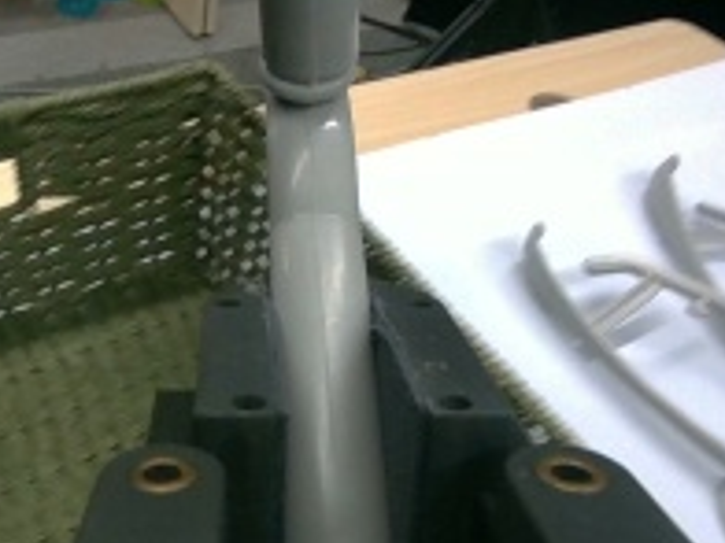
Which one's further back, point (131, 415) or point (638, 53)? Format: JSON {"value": "point (638, 53)"}
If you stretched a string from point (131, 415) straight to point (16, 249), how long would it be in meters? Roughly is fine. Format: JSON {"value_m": 0.09}
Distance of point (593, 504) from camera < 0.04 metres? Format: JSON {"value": false}
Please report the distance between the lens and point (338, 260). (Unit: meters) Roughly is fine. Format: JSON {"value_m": 0.11}
